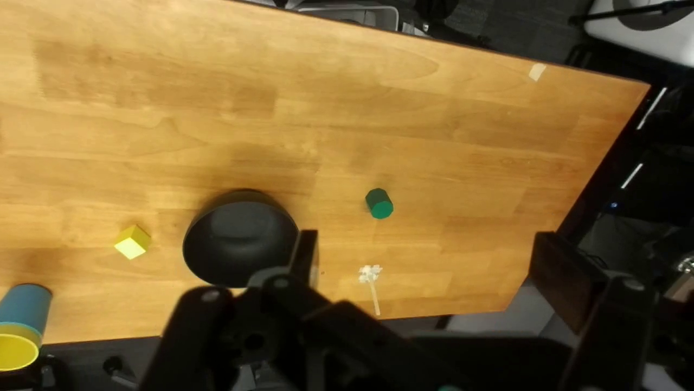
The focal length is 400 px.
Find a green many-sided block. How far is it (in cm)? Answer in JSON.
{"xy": [379, 202], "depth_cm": 65.4}
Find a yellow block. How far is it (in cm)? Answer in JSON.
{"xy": [133, 240], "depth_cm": 58.5}
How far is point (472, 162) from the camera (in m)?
0.689
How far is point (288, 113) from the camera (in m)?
0.557
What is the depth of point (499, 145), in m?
0.684
